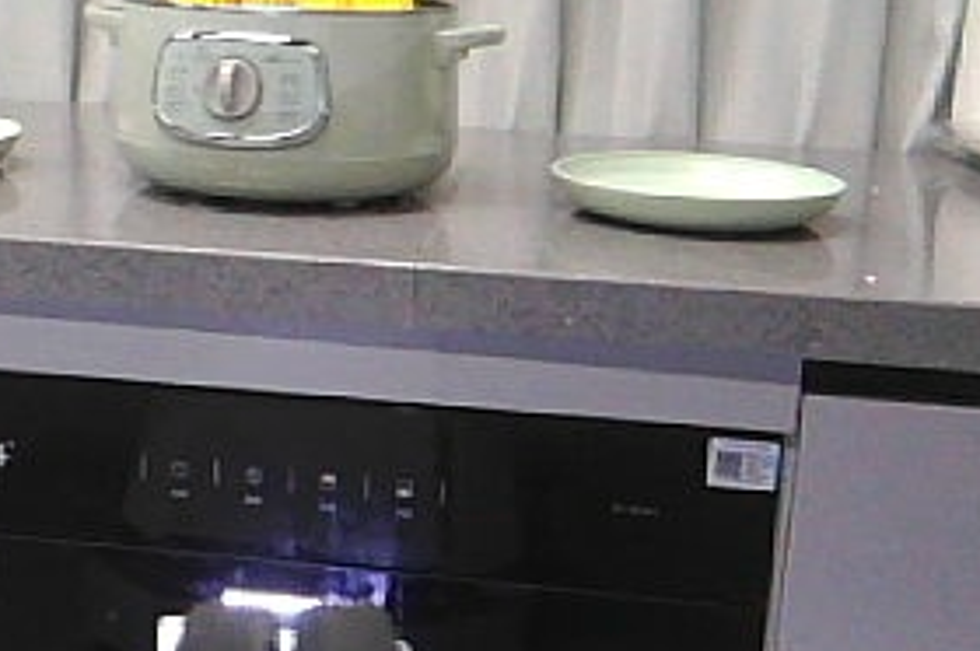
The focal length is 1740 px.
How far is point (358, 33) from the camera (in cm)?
112.6
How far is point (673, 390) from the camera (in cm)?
102.4
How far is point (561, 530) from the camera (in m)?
1.059
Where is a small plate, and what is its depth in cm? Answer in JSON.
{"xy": [645, 187], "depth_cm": 124.3}
